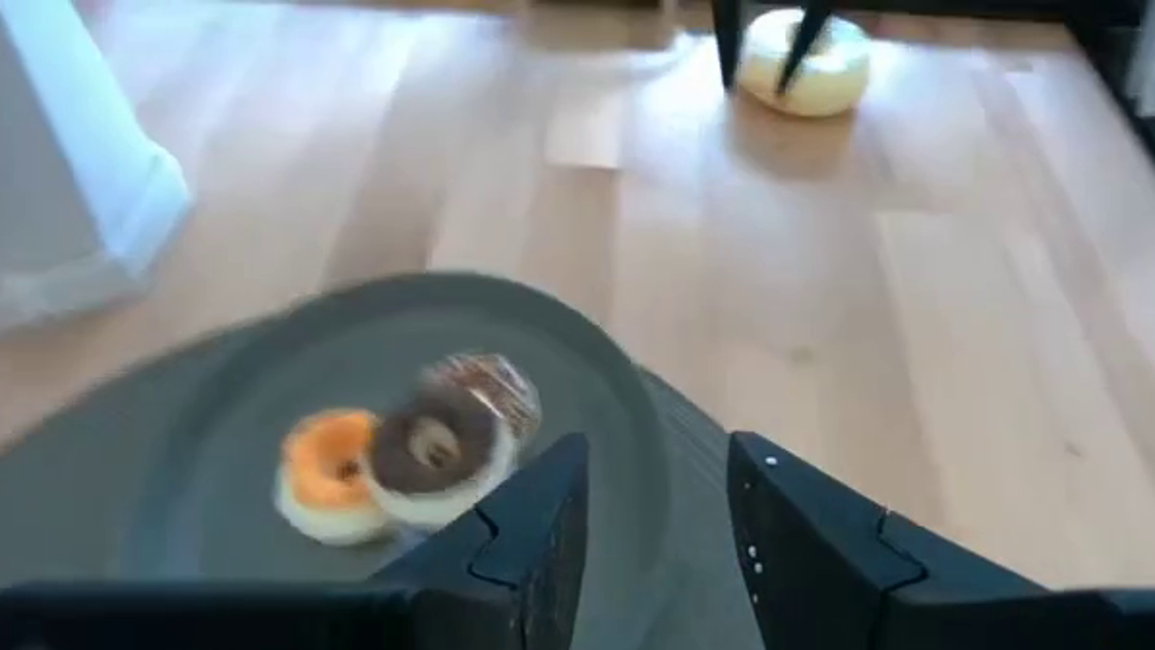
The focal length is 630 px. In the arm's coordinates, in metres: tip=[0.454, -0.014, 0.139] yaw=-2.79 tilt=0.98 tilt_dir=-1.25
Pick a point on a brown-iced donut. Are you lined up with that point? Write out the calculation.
Brown-iced donut: pixel (436, 445)
Where the gripper would land, going straight down: (621, 628)
Gap right in the picture ~ -0.063 m
Gap up in the picture ~ 0.051 m
Picture right, in the arm's axes = (cos(yaw), sin(yaw)) = (cos(-2.79), sin(-2.79)) = (-0.939, -0.344)
Picture up, in the arm's axes = (-sin(yaw), cos(yaw)) = (0.344, -0.939)
Move = gap right * picture right + gap up * picture up = -0.063 * (-0.939, -0.344) + 0.051 * (0.344, -0.939) = (0.077, -0.026) m
New position = tip + move = (0.454, -0.014) + (0.077, -0.026) = (0.531, -0.040) m
Distance to move = sqrt(0.077**2 + (-0.026)**2) = 0.081 m
Lined up (within 0.02 m)? 0.081 >= 0.02, so no
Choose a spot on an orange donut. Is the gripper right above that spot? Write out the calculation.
Orange donut: pixel (329, 474)
Where the gripper would land, going straight down: (621, 628)
Gap right in the picture ~ -0.105 m
Gap up in the picture ~ 0.048 m
Picture right, in the arm's axes = (cos(yaw), sin(yaw)) = (cos(-2.79), sin(-2.79)) = (-0.939, -0.344)
Picture up, in the arm's axes = (-sin(yaw), cos(yaw)) = (0.344, -0.939)
Move = gap right * picture right + gap up * picture up = -0.105 * (-0.939, -0.344) + 0.048 * (0.344, -0.939) = (0.115, -0.009) m
New position = tip + move = (0.454, -0.014) + (0.115, -0.009) = (0.569, -0.023) m
Distance to move = sqrt(0.115**2 + (-0.009)**2) = 0.115 m
Lined up (within 0.02 m)? 0.115 >= 0.02, so no
